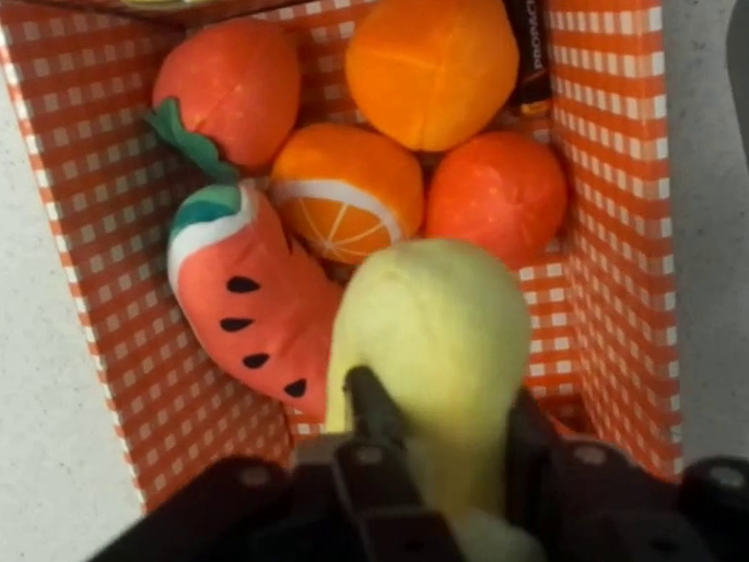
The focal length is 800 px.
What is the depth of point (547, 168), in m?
0.27
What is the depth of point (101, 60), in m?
0.27
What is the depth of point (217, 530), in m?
0.11
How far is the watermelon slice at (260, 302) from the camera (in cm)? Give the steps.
Actual size: about 5.2 cm
Edges: (205, 348), (314, 259)
Size in the image = sqrt((314 - 205)^2 + (348 - 259)^2) = 141 px
Depth = focal length * actual size / size in the image = 800 * 5.2 / 141 = 29.5 cm
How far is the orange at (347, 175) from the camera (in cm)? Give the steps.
Actual size: about 4.9 cm
Edges: (347, 126), (347, 262)
Size in the image = 262 - 126 = 136 px
Depth = focal length * actual size / size in the image = 800 * 4.9 / 136 = 28.8 cm
